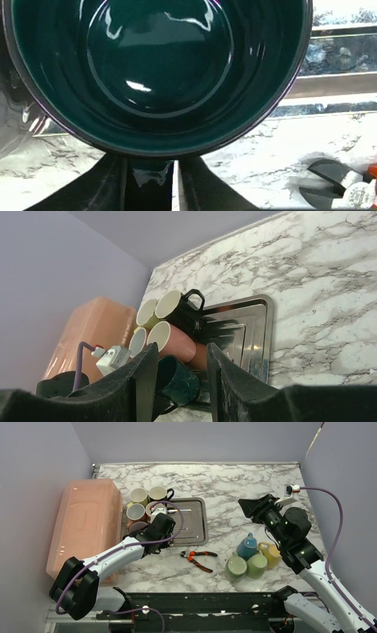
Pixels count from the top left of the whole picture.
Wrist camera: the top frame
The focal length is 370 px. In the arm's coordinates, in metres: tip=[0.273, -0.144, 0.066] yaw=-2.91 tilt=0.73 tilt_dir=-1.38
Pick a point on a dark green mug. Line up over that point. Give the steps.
Dark green mug: at (157, 13)
Going straight down, the gripper lands at: (154, 148)
Gap right in the picture ≈ 0.001 m
Gap up in the picture ≈ 0.054 m
Picture right, in the arm's axes = (cos(yaw), sin(yaw)) = (cos(-2.91), sin(-2.91)) = (-0.973, -0.230)
Picture up, in the arm's axes = (-sin(yaw), cos(yaw)) = (0.230, -0.973)
Move = gap right * picture right + gap up * picture up = 0.001 * (-0.973, -0.230) + 0.054 * (0.230, -0.973) = (0.011, -0.053) m
New position = tip + move = (0.273, -0.144) + (0.011, -0.053) = (0.284, -0.197) m
Distance to move = sqrt(0.011^2 + (-0.053)^2) = 0.054 m
Lined up already (within 0.02 m)? 0.054 >= 0.02, so no
